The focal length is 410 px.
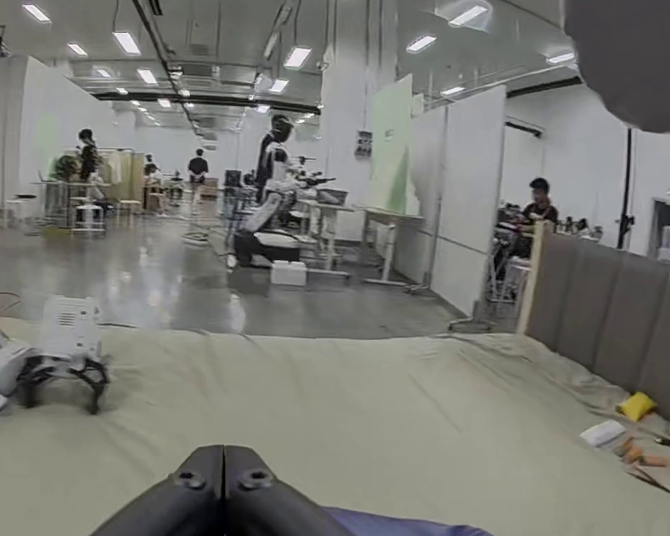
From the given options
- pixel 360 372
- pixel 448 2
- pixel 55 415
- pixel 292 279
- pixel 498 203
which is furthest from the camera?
pixel 448 2

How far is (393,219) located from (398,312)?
51.78 inches

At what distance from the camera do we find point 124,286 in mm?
2922

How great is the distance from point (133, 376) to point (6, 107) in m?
6.742

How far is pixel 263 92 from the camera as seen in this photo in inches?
268.23

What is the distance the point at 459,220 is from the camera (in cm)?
329.2

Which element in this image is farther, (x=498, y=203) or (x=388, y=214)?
(x=388, y=214)

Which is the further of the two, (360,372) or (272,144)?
(272,144)

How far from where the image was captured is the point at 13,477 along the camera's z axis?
364 mm

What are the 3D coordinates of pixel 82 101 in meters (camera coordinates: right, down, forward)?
(-4.258, -3.033, 5.765)

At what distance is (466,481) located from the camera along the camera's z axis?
0.572m

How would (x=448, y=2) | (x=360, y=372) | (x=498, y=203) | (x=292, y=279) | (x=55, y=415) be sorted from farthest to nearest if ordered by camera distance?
(x=448, y=2)
(x=292, y=279)
(x=498, y=203)
(x=360, y=372)
(x=55, y=415)

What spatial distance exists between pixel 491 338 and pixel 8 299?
9.508ft

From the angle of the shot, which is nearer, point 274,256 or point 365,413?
point 365,413

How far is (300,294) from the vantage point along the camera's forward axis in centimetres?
339.7

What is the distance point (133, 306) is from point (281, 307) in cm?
106.8

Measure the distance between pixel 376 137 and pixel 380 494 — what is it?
439.1 cm

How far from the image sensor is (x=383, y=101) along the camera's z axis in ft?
14.203

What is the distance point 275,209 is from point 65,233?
3.016m

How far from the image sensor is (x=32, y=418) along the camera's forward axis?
0.497m

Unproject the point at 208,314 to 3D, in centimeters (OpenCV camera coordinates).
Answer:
(-83.7, 31.6, 259.8)

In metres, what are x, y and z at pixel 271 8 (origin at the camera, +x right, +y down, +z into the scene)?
(-0.854, -4.519, 6.132)

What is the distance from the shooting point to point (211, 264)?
4.009 meters
